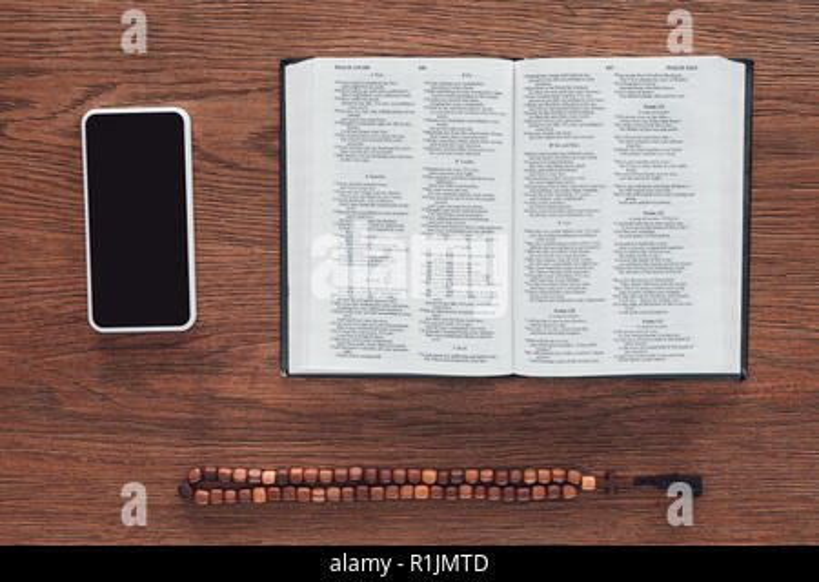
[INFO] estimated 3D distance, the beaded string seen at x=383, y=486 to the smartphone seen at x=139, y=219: 23.6 centimetres.
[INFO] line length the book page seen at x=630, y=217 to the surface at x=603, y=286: 4.8 centimetres.
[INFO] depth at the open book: 68.5 centimetres.
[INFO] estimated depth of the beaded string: 70.2 centimetres.
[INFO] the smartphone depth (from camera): 68.4 centimetres.
